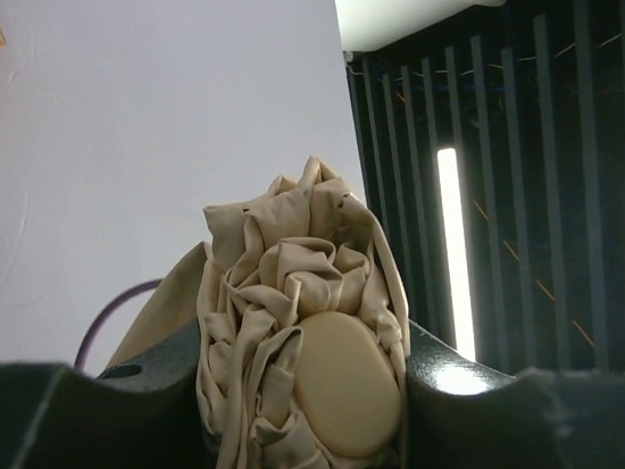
Please estimate how far the surface at (499, 248) lies from the surface at (143, 110). I need it in m.
1.71 m.
Does the surface at (143, 110) sit beyond the 0.4 m mark from the camera? Yes or no?
Yes.
How much more distant from the viewpoint is the surface at (405, 231) than the surface at (553, 204)? I need it in m.
0.81 m.
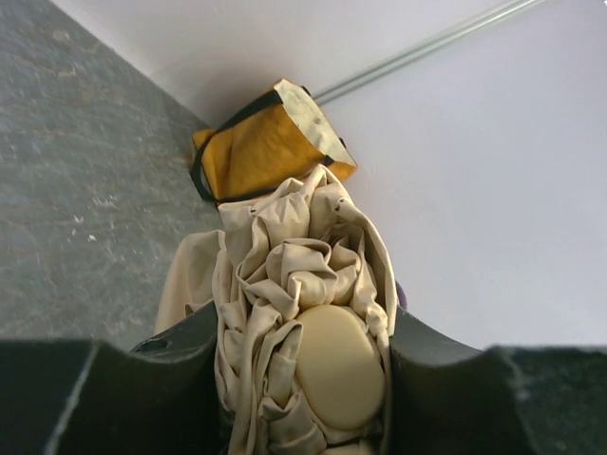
Please estimate how far the surface at (30, 198) lies from the surface at (430, 14). I need it in m.
0.84 m.
Does the surface at (102, 170) sit beyond the 0.8 m mark from the camera? Yes or no?
No.
How much more distant from the viewpoint is the surface at (357, 107) than the surface at (30, 198)? I need it in m.
0.57 m.
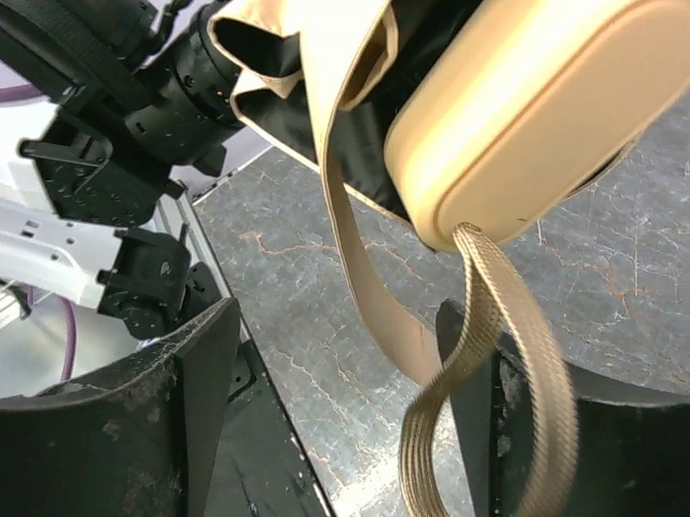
Please estimate how far the surface at (360, 410) lies from the surface at (91, 138). I need it in m.
0.29 m.
Does the surface at (390, 365) sit beyond the 0.8 m mark from the camera? Yes or no?
No.
